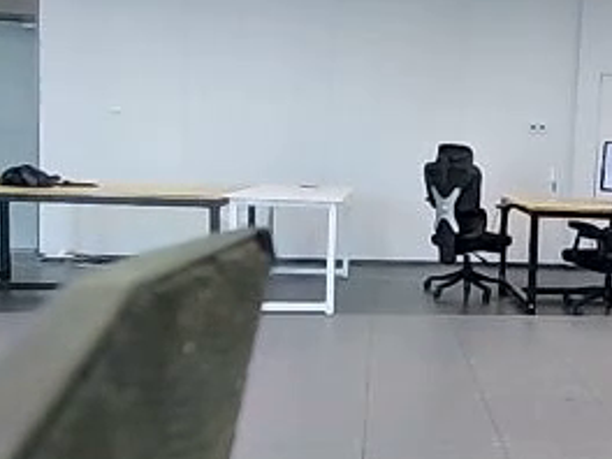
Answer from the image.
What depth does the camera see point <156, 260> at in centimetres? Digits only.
8.2
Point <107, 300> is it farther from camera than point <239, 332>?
nope
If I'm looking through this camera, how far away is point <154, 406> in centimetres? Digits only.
7.5
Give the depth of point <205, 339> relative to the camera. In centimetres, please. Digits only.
8.5
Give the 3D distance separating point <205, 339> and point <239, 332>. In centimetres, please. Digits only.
0.9
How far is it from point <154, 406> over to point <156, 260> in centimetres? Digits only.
1.6
